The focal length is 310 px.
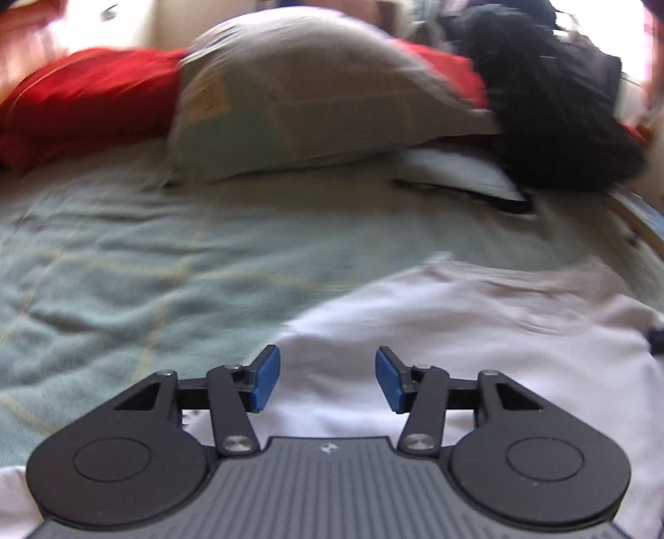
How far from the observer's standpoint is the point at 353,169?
1.197 ft

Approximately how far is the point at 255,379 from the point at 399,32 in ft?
5.875

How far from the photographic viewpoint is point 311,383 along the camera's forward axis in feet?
0.544

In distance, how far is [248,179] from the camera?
0.334 metres

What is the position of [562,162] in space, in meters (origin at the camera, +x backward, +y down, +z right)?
(-0.329, -0.169, 0.336)

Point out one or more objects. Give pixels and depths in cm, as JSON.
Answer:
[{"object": "shirt", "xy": [457, 332], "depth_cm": 19.7}]

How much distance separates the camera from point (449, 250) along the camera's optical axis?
267 mm

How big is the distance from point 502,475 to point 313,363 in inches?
5.29

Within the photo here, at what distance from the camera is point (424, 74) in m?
0.361

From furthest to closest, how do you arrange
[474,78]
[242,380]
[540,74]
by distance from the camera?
[474,78] > [540,74] > [242,380]

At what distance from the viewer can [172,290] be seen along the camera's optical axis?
211 millimetres

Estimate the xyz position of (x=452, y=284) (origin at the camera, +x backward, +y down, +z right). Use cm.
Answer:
(-22.7, 0.3, 9.5)

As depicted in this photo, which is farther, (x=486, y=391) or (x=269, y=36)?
(x=269, y=36)

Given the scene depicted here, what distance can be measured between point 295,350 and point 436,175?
11.83 inches

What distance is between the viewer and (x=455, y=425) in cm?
14.5

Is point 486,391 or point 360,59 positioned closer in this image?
point 486,391

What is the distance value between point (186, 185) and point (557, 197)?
541 mm

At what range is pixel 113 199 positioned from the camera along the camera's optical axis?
0.295 metres
